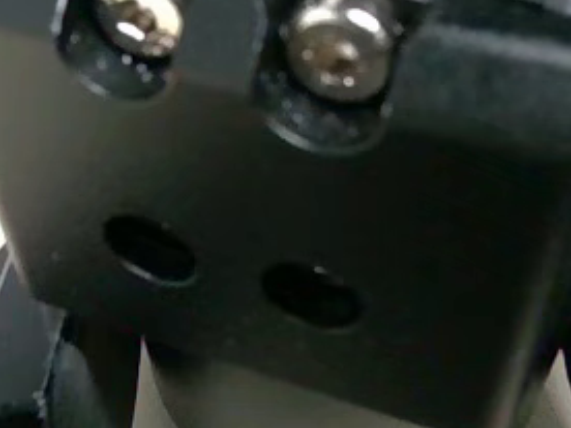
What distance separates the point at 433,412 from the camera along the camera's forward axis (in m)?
0.06

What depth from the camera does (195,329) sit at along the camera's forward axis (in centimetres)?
5.8

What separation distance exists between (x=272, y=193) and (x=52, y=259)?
1.9cm

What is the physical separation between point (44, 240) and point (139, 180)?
0.01m

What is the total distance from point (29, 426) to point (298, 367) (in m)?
0.02

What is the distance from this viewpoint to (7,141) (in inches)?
2.03

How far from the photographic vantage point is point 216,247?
2.04 inches

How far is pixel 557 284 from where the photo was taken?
0.161ft

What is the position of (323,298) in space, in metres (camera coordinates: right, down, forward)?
(0.002, 0.005, 0.055)

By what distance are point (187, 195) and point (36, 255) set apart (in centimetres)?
1.5

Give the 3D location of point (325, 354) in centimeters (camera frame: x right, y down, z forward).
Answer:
(0.3, 0.9, 5.6)

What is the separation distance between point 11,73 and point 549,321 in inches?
1.41

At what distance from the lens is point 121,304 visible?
0.192 feet

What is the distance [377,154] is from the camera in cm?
4.5

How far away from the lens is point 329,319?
0.05 meters

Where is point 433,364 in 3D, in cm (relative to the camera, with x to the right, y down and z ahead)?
(0.9, 0.9, 5.4)

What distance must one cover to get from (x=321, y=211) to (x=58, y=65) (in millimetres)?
18

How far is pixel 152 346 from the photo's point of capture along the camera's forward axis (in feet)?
0.25
